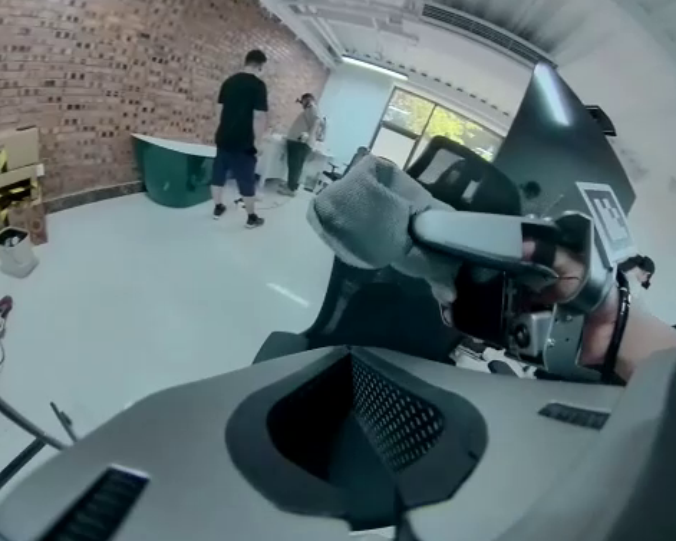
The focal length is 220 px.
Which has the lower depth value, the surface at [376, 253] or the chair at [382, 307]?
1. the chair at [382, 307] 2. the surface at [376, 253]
2.
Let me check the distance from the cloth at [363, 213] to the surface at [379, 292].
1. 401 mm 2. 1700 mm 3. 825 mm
1.
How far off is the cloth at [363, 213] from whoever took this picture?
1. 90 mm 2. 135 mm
2.
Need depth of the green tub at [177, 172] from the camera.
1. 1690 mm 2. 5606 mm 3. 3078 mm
1.
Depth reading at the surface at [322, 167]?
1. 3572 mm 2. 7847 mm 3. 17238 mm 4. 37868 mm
1.
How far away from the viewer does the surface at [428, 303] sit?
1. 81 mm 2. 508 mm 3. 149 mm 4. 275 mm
2.
